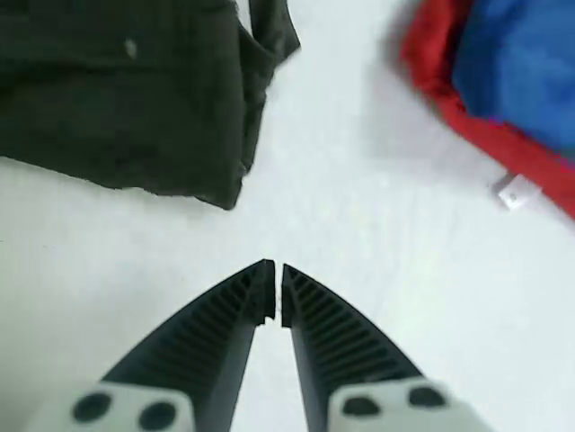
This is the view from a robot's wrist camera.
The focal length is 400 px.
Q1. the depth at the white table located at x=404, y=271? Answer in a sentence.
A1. The scene depth at the white table located at x=404, y=271 is 20.5 cm.

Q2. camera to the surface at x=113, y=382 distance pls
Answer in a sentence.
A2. From where the picture was taken, the surface at x=113, y=382 is about 7.9 cm away.

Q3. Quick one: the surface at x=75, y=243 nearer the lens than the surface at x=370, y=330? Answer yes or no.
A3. no

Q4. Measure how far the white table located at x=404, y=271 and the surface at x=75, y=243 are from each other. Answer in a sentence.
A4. A straight line from the white table located at x=404, y=271 to the surface at x=75, y=243 would be 16.0 cm long.

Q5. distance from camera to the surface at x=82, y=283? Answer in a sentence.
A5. Measured from the camera, the surface at x=82, y=283 is 19.4 cm away.

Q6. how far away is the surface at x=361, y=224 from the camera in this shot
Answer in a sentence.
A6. The camera sees the surface at x=361, y=224 at a depth of 20.0 cm.

